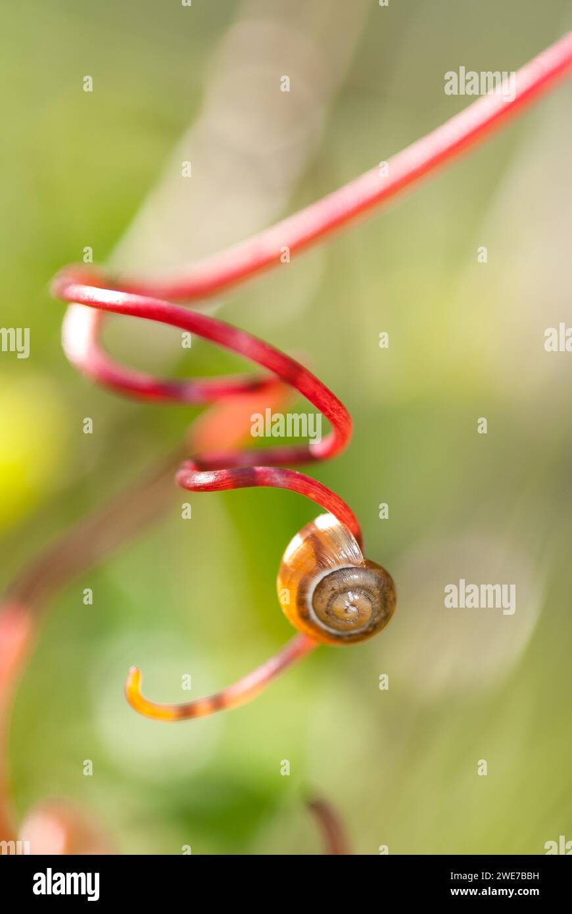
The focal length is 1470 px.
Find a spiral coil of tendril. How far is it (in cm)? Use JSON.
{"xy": [209, 463], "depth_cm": 9.1}
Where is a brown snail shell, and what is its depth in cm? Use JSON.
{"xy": [333, 585], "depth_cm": 7.8}
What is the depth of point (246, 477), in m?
0.079
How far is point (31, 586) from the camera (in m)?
0.109
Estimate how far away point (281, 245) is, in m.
0.090
